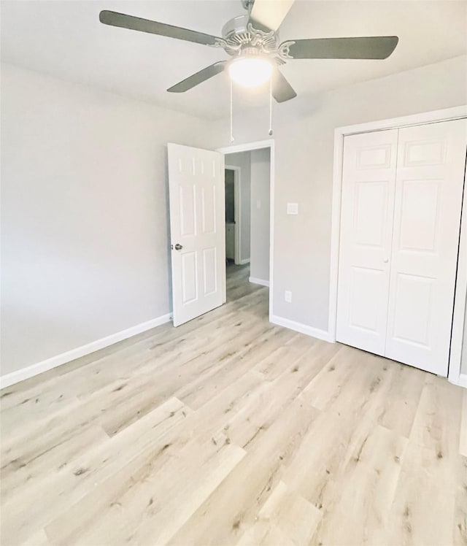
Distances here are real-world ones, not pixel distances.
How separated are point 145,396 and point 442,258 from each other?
2.45m

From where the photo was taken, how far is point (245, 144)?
3.39 m

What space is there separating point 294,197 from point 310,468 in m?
2.32

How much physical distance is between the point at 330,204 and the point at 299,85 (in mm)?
1034

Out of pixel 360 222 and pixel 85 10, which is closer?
pixel 85 10

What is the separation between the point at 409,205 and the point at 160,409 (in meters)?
2.42

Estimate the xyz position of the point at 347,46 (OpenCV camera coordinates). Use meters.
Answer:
(0.50, -0.99, 1.33)

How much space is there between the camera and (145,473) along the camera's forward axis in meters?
1.61

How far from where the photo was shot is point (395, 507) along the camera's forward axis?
56.0 inches

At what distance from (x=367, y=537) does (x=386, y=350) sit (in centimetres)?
167

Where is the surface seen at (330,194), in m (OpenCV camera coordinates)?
(0.90, -0.73, 2.82)

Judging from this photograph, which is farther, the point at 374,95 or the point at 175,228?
the point at 175,228

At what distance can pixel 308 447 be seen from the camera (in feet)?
5.79

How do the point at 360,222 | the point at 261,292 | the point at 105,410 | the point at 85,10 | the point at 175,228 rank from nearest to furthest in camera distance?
the point at 85,10, the point at 105,410, the point at 360,222, the point at 175,228, the point at 261,292

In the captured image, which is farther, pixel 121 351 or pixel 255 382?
pixel 121 351

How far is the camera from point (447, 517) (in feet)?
4.52

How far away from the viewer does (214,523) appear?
1.37 metres

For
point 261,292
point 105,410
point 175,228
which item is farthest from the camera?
point 261,292

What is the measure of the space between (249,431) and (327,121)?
2.60m

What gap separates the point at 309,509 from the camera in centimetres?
142

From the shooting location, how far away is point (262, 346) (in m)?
2.96

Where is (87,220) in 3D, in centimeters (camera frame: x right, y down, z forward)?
(-130, -46, 270)

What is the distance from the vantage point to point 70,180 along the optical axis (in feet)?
8.34
